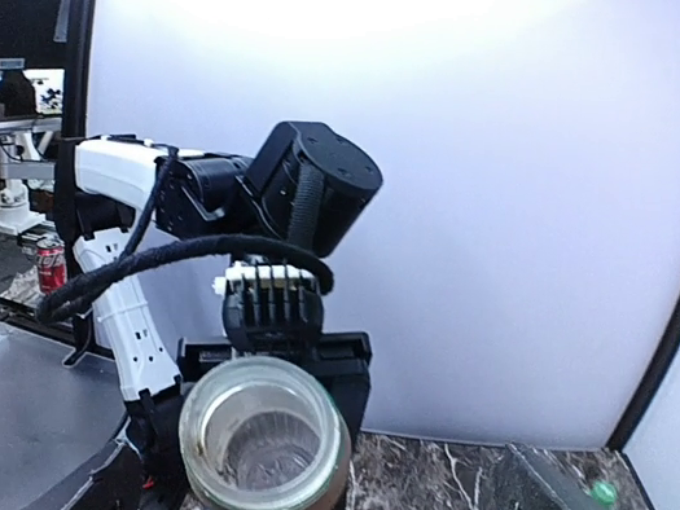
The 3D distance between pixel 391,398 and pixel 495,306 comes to 22.2 cm.
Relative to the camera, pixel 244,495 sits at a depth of 8.8 cm.
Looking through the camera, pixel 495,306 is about 62.6 cm away.
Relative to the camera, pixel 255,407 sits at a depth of 10.3 cm.
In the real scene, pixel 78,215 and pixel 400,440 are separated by 55.8 cm, point to point.
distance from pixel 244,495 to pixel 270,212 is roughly 18.4 cm
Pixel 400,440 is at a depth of 65.4 cm.
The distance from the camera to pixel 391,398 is 69.2 cm.
